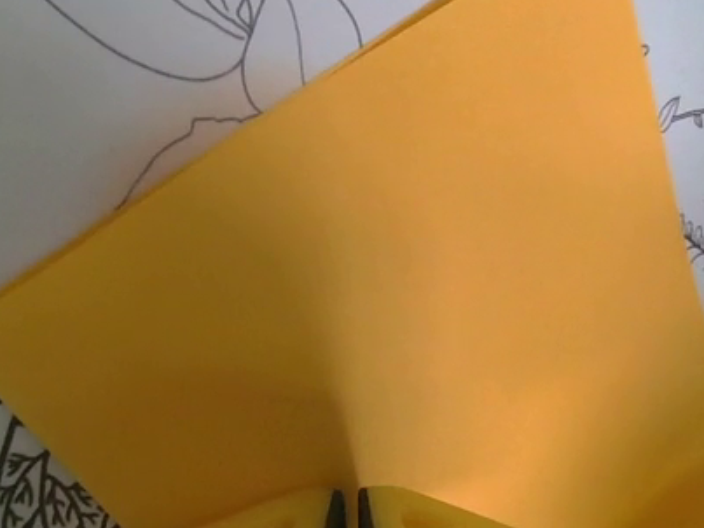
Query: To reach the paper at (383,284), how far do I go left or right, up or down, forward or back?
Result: 0.004 metres to the right, 0.032 metres up and 0.009 metres forward
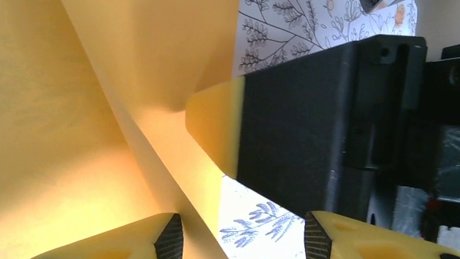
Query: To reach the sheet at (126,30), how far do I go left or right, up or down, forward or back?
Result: 0.045 metres to the left, 0.051 metres up and 0.049 metres forward
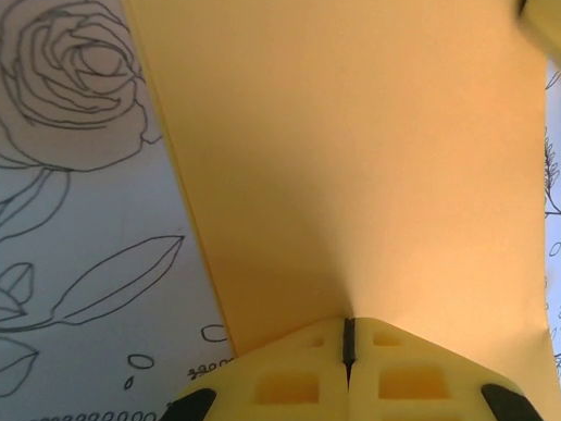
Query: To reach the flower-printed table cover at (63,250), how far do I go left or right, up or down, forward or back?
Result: 0.041 metres to the left, 0.038 metres up and 0.020 metres back
